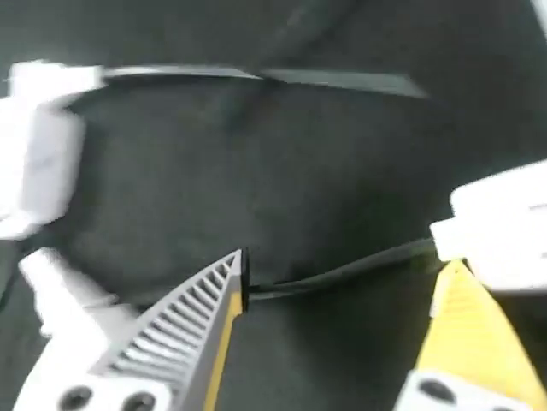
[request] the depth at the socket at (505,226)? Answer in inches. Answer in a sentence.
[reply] From the lens, the socket at (505,226) is about 4.1 in away.
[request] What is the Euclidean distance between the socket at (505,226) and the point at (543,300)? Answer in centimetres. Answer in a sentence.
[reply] distance from the socket at (505,226) to the point at (543,300) is roughly 3.3 cm
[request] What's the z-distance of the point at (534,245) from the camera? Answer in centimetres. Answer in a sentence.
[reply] In camera coordinates, the point at (534,245) has a depth of 10.0 cm.
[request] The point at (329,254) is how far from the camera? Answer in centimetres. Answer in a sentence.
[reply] In camera coordinates, the point at (329,254) has a depth of 14.1 cm.
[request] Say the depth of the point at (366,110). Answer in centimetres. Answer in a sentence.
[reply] The range from the camera to the point at (366,110) is 14.2 cm.
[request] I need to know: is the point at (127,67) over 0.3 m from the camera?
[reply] no
